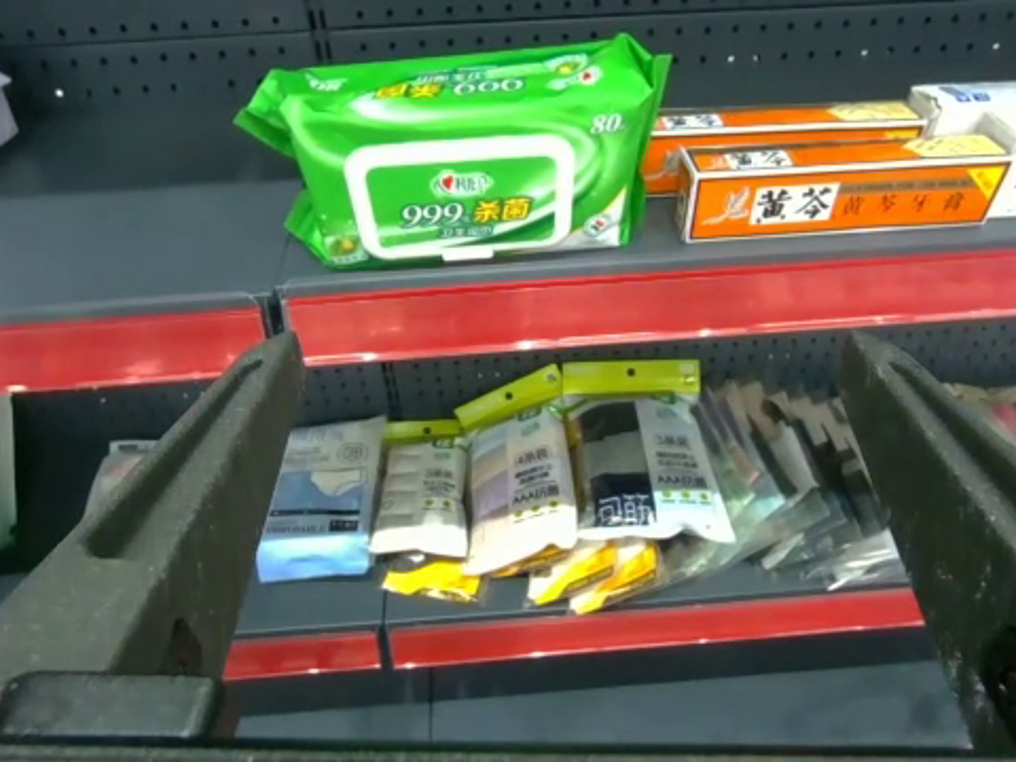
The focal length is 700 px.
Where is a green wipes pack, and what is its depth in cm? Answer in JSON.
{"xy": [464, 151], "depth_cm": 34.1}
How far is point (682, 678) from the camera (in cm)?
100.0
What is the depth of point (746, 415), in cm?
81.6
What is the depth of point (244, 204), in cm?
47.9
